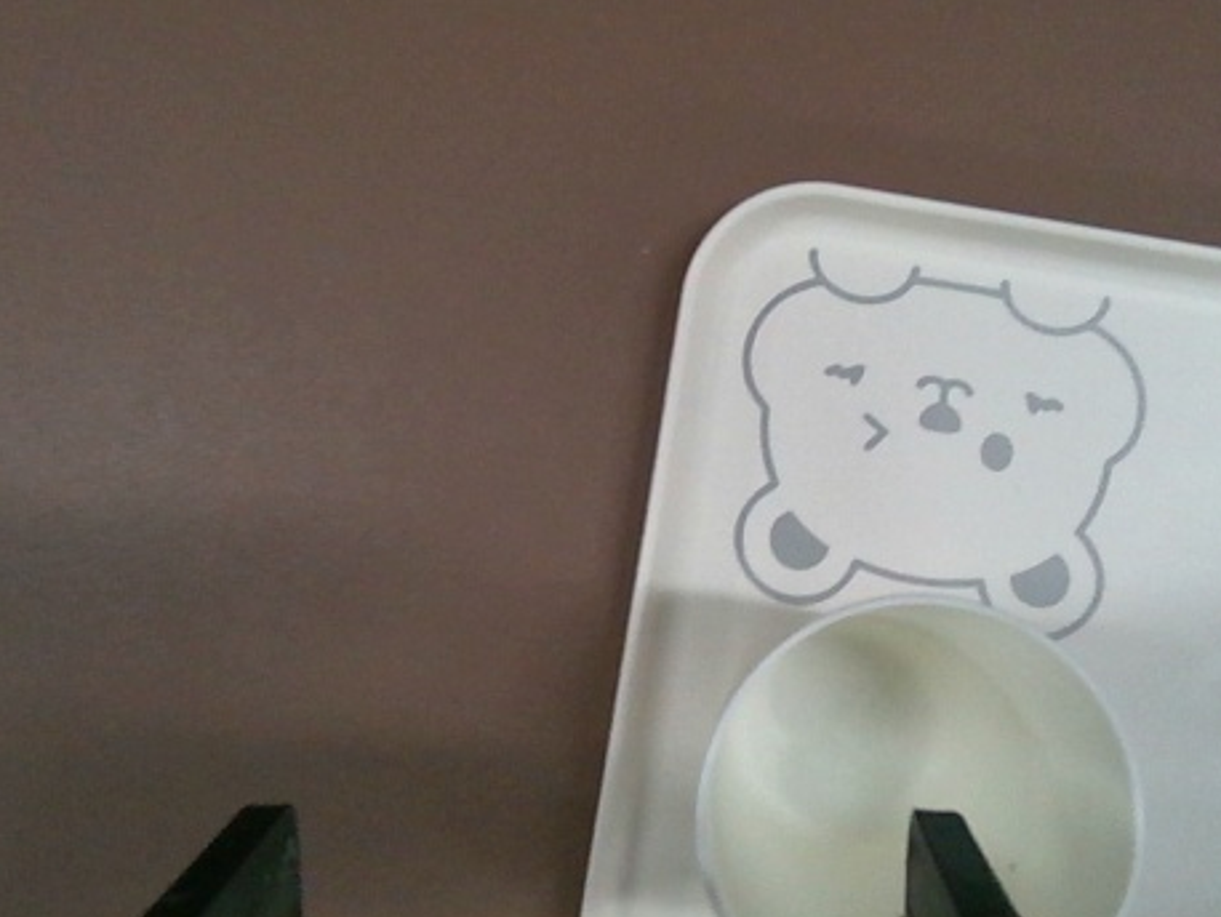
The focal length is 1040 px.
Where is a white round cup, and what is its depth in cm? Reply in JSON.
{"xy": [905, 705], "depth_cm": 25.5}
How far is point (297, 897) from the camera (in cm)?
15.3
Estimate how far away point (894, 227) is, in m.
0.264
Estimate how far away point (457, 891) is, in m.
0.257
